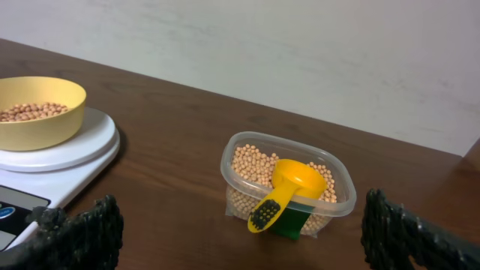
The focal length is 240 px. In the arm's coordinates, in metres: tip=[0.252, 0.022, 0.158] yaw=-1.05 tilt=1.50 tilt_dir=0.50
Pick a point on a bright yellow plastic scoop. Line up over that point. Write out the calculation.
Bright yellow plastic scoop: pixel (289, 188)
Where the gripper would land: below the picture
Gap right in the picture ≈ 0.073 m
Gap up in the picture ≈ 0.132 m
Picture right, in the arm's axes = (cos(yaw), sin(yaw)) = (cos(-1.05), sin(-1.05)) = (0.498, -0.867)
Picture up, in the arm's axes = (-sin(yaw), cos(yaw)) = (0.867, 0.498)
Move = gap right × picture right + gap up × picture up = 0.073 × (0.498, -0.867) + 0.132 × (0.867, 0.498) = (0.151, 0.002) m
Target = tip + move = (0.252, 0.022) + (0.151, 0.002) = (0.403, 0.024) m
Length of the move = √(0.151² + 0.002²) = 0.151 m
Lined up already (within 0.02 m)? 0.151 ≥ 0.02, so no
